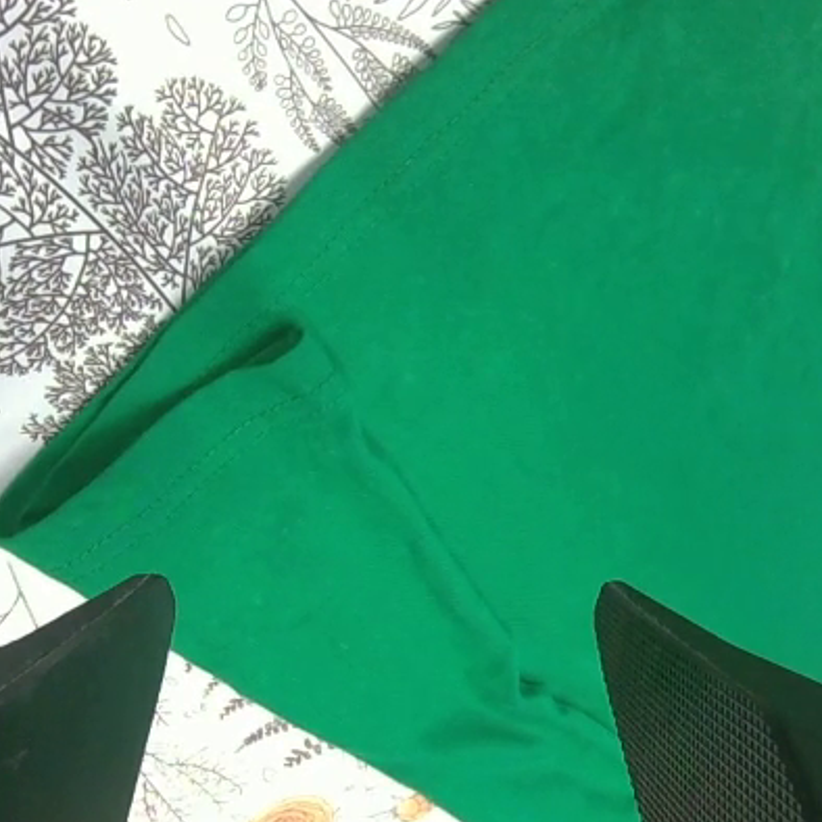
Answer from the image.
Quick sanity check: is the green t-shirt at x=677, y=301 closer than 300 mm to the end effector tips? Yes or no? Yes
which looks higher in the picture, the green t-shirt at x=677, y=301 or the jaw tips The green t-shirt at x=677, y=301
